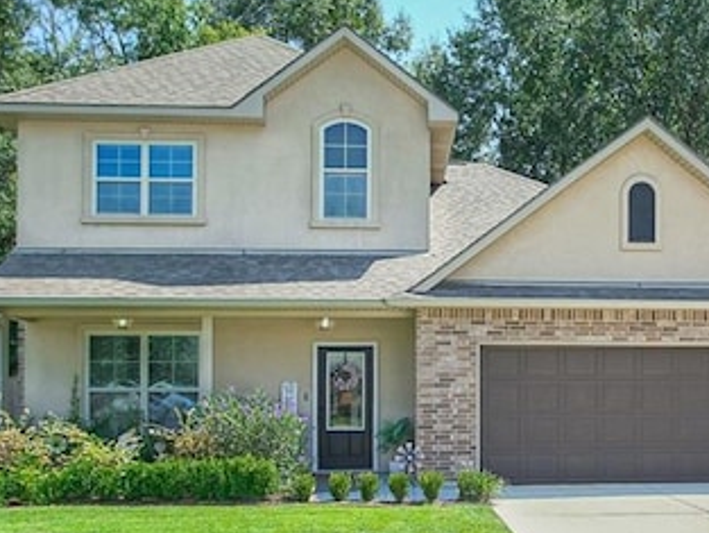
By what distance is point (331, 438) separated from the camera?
48.8 ft

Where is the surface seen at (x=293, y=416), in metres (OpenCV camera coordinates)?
(-0.89, 2.21, 13.18)

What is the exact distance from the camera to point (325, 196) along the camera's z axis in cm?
1584

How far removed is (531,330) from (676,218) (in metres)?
3.10

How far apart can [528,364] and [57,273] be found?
756 centimetres

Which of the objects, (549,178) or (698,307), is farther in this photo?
(549,178)

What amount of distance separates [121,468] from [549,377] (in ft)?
20.9

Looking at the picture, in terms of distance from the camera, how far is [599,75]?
28.8 meters

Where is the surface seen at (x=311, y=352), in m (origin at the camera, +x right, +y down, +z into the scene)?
(-0.70, 1.45, 14.99)

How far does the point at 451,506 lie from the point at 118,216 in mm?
7987

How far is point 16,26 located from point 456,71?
1364 cm

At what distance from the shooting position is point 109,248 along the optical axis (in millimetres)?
15778

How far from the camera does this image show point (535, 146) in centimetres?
2977

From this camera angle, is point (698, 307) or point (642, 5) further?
point (642, 5)

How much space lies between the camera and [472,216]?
1715cm

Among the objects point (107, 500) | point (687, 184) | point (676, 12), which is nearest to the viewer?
point (107, 500)

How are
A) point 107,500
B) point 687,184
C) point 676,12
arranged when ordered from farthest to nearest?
1. point 676,12
2. point 687,184
3. point 107,500

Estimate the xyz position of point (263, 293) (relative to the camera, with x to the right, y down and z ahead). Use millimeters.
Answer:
(-1349, 429, 13798)

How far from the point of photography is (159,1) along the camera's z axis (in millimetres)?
28575

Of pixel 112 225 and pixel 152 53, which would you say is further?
pixel 152 53

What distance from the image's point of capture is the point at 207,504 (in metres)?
11.6

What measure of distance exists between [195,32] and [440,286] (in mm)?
18010

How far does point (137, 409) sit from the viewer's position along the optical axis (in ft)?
48.7
